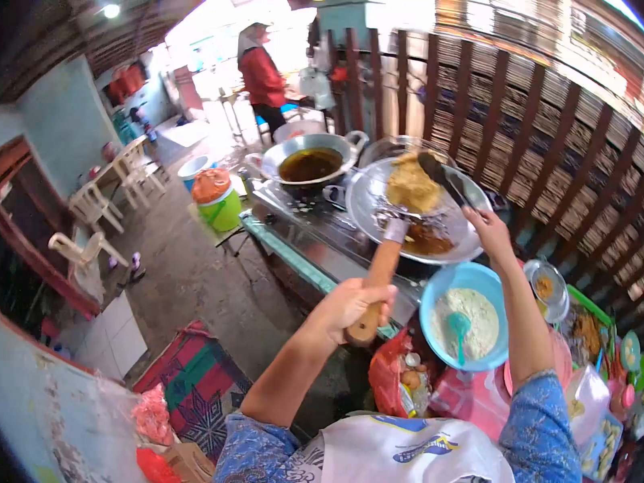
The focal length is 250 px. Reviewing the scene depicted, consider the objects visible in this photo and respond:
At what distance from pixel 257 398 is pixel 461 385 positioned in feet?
1.646

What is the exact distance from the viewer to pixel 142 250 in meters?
2.077

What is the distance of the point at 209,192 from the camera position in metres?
1.036

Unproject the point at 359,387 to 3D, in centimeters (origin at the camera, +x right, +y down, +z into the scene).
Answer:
(20.4, 82.2, 121.0)

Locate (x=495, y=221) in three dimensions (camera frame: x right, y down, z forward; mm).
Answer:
(284, -36, 334)

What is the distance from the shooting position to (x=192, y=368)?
1270mm

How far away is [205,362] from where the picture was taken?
1.301 m

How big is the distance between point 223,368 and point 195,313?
468 mm

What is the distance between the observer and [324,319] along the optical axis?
0.270m

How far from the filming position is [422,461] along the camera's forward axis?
0.155 metres

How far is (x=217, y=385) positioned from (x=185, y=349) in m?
0.348

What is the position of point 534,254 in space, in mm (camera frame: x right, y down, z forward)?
(1113, 54, 946)

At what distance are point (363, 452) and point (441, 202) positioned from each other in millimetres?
527

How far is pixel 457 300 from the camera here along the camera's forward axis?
1.936ft

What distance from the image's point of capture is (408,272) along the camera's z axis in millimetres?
672

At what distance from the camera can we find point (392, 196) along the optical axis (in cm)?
54.7

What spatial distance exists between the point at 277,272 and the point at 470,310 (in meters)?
0.871

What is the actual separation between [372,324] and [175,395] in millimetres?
1623
